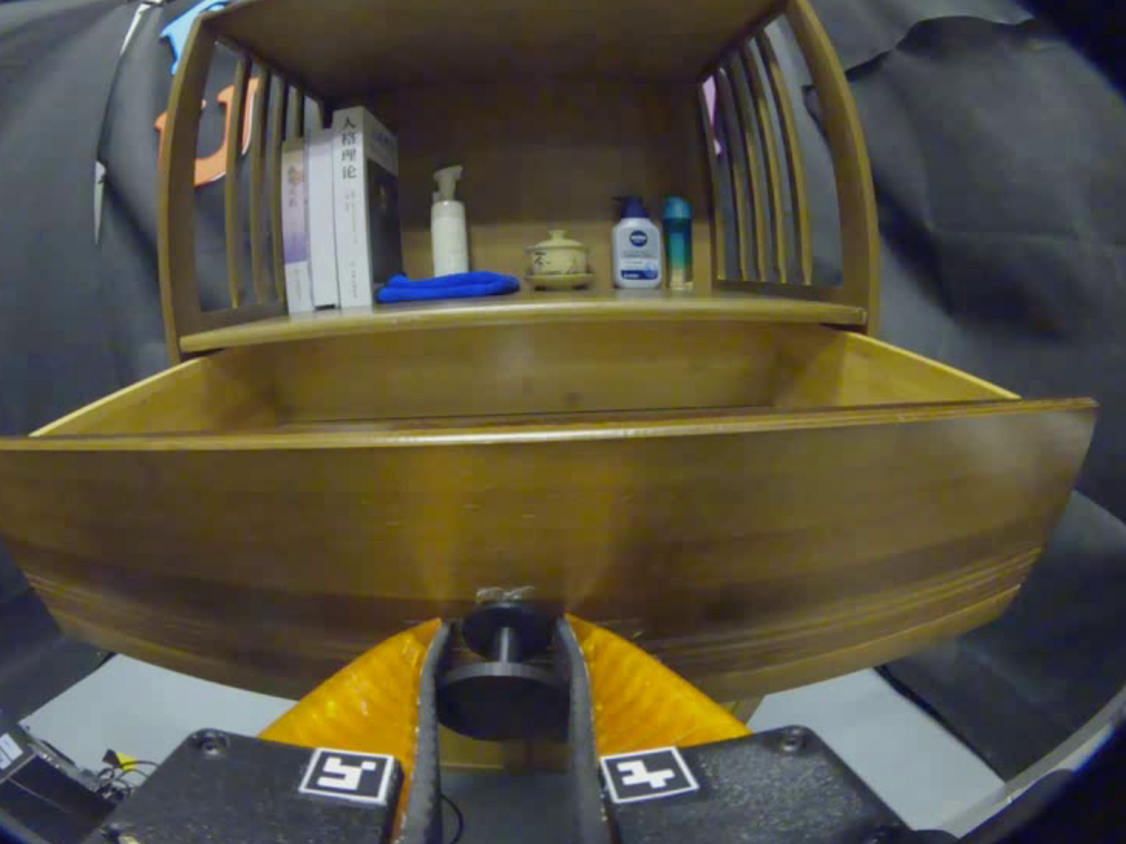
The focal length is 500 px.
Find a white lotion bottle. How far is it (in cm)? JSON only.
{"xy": [445, 214], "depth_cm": 58.8}
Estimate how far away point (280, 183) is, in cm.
46.6
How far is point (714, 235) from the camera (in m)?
0.59
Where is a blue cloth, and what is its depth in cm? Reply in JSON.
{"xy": [473, 283], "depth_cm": 52.2}
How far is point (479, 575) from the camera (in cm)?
14.0
